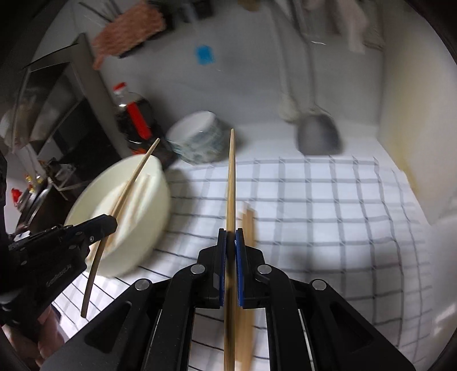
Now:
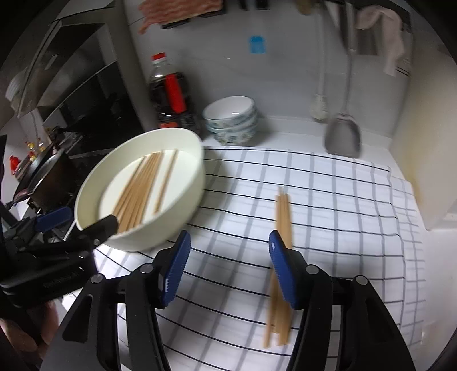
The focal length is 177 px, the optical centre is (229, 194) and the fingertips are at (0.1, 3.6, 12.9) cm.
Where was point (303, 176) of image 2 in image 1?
[272, 186]
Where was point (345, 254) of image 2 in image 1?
[323, 273]
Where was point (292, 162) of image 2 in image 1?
[260, 173]
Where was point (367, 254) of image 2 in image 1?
[352, 269]
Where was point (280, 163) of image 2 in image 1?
[245, 176]
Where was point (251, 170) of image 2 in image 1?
[216, 188]
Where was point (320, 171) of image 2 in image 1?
[292, 177]
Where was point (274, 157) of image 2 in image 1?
[239, 170]
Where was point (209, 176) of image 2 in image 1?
[176, 199]
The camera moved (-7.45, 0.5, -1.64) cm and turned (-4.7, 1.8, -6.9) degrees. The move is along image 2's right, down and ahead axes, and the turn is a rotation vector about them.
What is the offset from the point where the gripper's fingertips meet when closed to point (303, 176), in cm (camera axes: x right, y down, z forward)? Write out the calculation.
Match in image 1: (272, 186)
Lens distortion: too large to triangulate
Estimated depth ≈ 31.5 cm
Right of the camera ≈ 14.1 cm
Down from the camera ≈ -3.5 cm
Offset = (right, down, depth) - fingertips = (14.1, -3.5, 31.5) - (0.1, 3.6, 12.9) = (14.0, -7.1, 18.6) cm
Is that point where the fingertips would close? no
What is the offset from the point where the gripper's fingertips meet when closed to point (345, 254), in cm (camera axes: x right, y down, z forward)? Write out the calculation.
Match in image 1: (323, 273)
Lens distortion: too large to triangulate
Estimated depth ≈ 21.2 cm
Right of the camera ≈ 17.5 cm
Down from the camera ≈ 9.0 cm
Offset = (right, down, depth) - fingertips = (17.5, 9.0, 21.2) - (0.1, 3.6, 12.9) = (17.4, 5.4, 8.3) cm
Is that point where the fingertips would close? no
